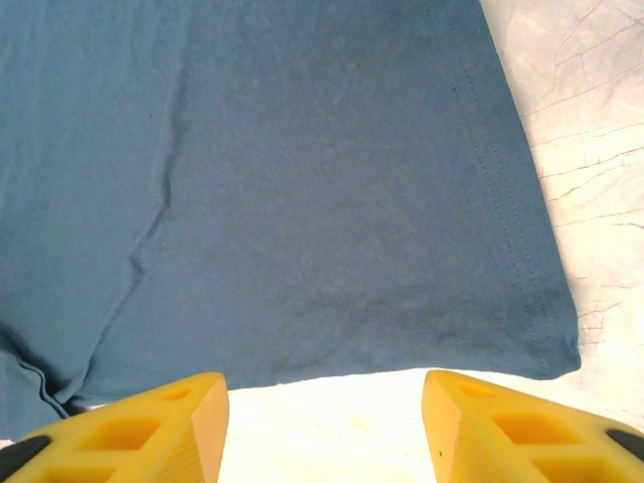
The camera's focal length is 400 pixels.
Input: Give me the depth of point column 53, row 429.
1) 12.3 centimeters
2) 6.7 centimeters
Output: 2
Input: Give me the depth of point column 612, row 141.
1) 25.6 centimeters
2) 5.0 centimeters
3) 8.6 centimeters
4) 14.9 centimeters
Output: 4
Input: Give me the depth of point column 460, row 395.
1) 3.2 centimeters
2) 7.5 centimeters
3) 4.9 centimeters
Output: 2
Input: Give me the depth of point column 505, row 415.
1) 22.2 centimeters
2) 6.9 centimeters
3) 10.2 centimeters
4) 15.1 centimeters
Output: 2
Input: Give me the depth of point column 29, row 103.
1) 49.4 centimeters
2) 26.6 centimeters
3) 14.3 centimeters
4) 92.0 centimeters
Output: 2
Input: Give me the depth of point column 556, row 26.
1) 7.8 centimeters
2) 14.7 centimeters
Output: 2
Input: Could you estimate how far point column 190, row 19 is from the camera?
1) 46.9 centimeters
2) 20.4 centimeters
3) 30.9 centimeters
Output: 2
